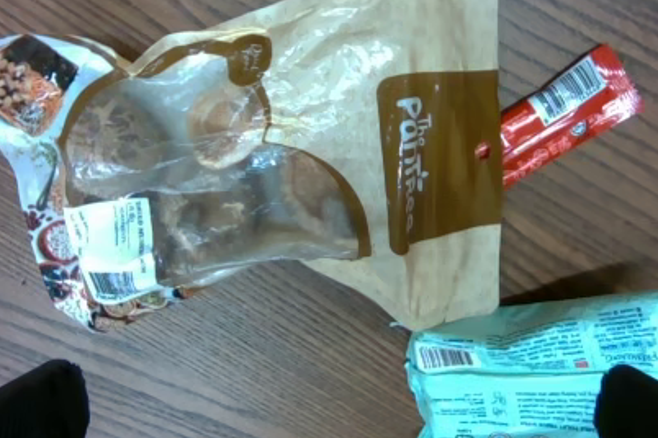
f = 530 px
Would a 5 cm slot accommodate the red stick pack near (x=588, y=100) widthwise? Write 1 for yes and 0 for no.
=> 1
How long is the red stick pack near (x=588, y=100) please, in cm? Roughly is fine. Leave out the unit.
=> 6
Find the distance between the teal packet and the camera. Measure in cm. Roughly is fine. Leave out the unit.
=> 24
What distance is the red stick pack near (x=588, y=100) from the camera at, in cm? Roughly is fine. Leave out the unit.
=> 23
